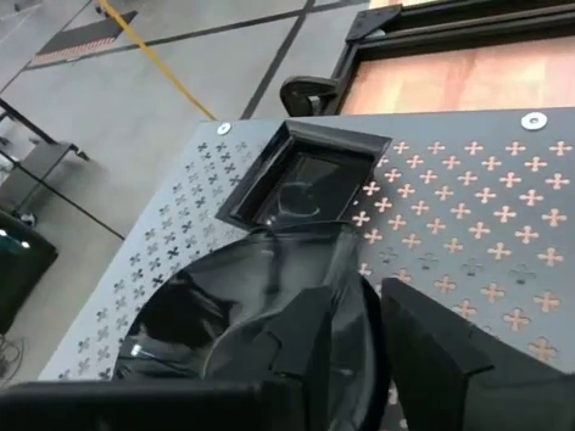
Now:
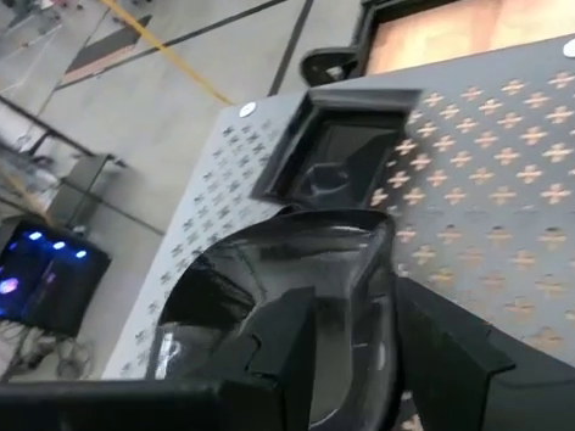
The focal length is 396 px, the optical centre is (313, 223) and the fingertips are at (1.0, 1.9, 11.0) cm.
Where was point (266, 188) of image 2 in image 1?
[232, 209]
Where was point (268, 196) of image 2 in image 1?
[233, 218]
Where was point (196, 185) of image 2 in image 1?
[163, 195]
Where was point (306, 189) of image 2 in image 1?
[273, 213]
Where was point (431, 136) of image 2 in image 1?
[395, 182]
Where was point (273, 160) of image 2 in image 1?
[243, 182]
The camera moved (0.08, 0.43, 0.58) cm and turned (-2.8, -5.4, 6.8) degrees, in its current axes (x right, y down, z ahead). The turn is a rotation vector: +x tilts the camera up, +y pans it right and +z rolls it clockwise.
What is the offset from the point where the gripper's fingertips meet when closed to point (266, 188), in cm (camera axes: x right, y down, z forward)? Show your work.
Same point in image 1: (232, 209)
Lens distortion: small
With the camera's turn undone = (232, 209) rotated by (2.8, 5.4, -6.8) degrees = (268, 197)
Parallax in y = 197 − 188 = 9 px, too small to triangulate
Depth by eye ≈ 18.6 cm
Right of the camera = (x − centre x) × depth ÷ focal length = (266 − 313) × 18.6 ÷ 396 = -2.2 cm
Down from the camera = (y − centre y) × depth ÷ focal length = (188 − 223) × 18.6 ÷ 396 = -1.6 cm
From the fingertips = (right, down, depth) − fingertips = (-2.2, -1.6, 18.6) − (1.0, 1.9, 11.0) = (-3.2, -3.5, 7.6) cm
Between the fingers? no
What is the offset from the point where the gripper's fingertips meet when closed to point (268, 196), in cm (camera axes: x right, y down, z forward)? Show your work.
Same point in image 1: (233, 218)
Lens distortion: small
With the camera's turn undone = (233, 218) rotated by (2.8, 5.4, -6.8) degrees = (270, 206)
Parallax in y = 206 − 196 = 10 px
Pixels from centre = 206 − 223 = -17 px
Depth = (focal length × move down − pixels from centre × move ahead) ÷ parallax = (396 × 0.43 − (-17) × 0.58) ÷ 10 = (170.28 − (-9.86)) ÷ 10 = 180.14 ÷ 10 = 18.0 cm
Right of the camera = (x − centre x) × depth ÷ focal length = (268 − 313) × 18.0 ÷ 396 = -2.0 cm
Down from the camera = (y − centre y) × depth ÷ focal length = (196 − 223) × 18.0 ÷ 396 = -1.2 cm
From the fingertips = (right, down, depth) − fingertips = (-2.0, -1.2, 18.0) − (1.0, 1.9, 11.0) = (-3.0, -3.1, 7.0) cm
Between the fingers? no
